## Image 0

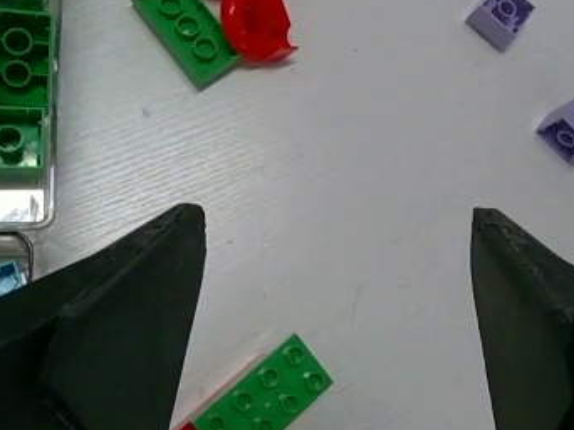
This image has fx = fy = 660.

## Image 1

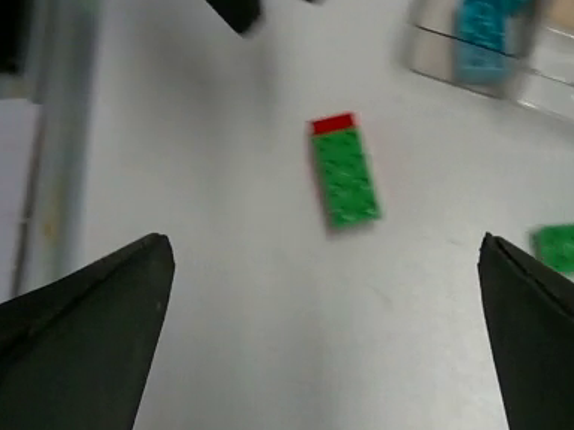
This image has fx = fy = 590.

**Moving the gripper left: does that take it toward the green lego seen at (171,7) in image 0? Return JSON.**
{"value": true}

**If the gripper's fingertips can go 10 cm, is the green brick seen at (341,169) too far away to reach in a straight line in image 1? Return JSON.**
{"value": true}

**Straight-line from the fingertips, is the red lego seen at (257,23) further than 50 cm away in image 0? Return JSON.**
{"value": false}

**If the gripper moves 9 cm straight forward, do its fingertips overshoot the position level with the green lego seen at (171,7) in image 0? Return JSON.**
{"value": false}

